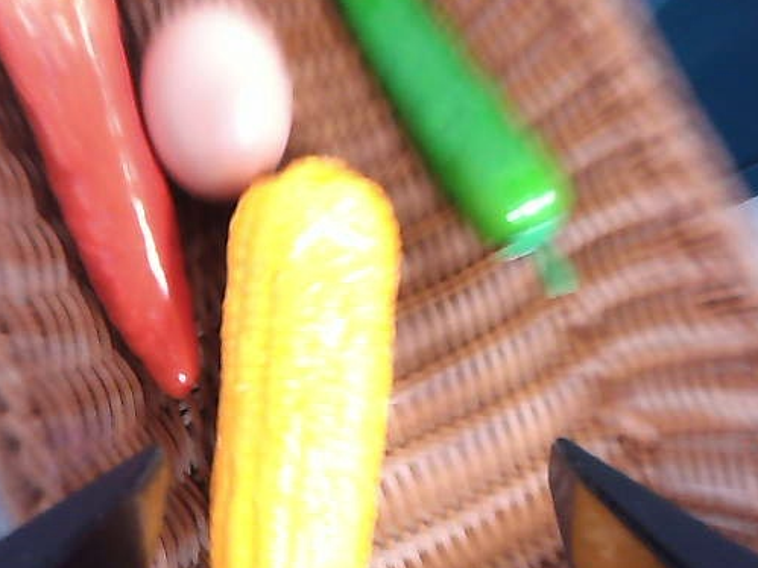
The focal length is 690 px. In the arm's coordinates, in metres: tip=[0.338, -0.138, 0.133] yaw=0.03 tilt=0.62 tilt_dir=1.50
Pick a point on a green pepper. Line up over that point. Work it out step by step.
Green pepper: pixel (489, 161)
Where the gripper would land: (351, 465)
Error right in the picture ≈ 0.042 m
Error up in the picture ≈ 0.087 m
Picture right, in the arm's axes = (cos(yaw), sin(yaw)) = (cos(0.03), sin(0.03)) = (1.000, 0.030)
Picture up, in the arm's axes = (-sin(yaw), cos(yaw)) = (-0.030, 1.000)
Move = error right * picture right + error up * picture up = 0.042 * (1.000, 0.030) + 0.087 * (-0.030, 1.000) = (0.039, 0.088) m
Target = tip + move = (0.338, -0.138) + (0.039, 0.088) = (0.377, -0.050) m
Length of the move = sqrt(0.039^2 + 0.088^2) = 0.096 m
Lined up before the move (within 0.02 m)? 0.096 >= 0.02, so no
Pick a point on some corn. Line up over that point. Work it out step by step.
Corn: pixel (313, 240)
Where the gripper would land: (351, 465)
Error right in the picture ≈ -0.010 m
Error up in the picture ≈ 0.055 m
Picture right, in the arm's axes = (cos(yaw), sin(yaw)) = (cos(0.03), sin(0.03)) = (1.000, 0.030)
Picture up, in the arm's axes = (-sin(yaw), cos(yaw)) = (-0.030, 1.000)
Move = error right * picture right + error up * picture up = -0.010 * (1.000, 0.030) + 0.055 * (-0.030, 1.000) = (-0.012, 0.055) m
Target = tip + move = (0.338, -0.138) + (-0.012, 0.055) = (0.326, -0.083) m
Length of the move = sqrt((-0.012)^2 + 0.055^2) = 0.056 m
Lined up before the move (within 0.02 m)? 0.056 >= 0.02, so no
